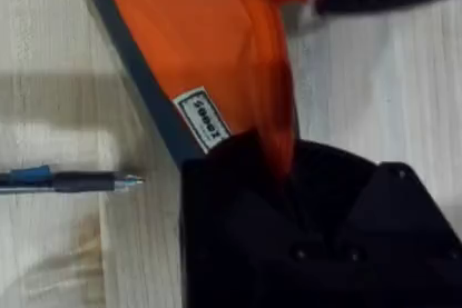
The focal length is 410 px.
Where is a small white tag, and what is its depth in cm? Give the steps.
Pixel: (200, 115)
Opposite edges: (189, 126), (217, 109)
Apparent size = √((217 − 189)² + (126 − 109)²) = 33 px
Physical size ≈ 1.7 cm
Distance from the camera = focal length × physical size ÷ apparent size = 410 × 1.7 ÷ 33 = 21.1 cm
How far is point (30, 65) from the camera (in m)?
0.242
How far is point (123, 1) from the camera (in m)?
0.203
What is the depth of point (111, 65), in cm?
25.0
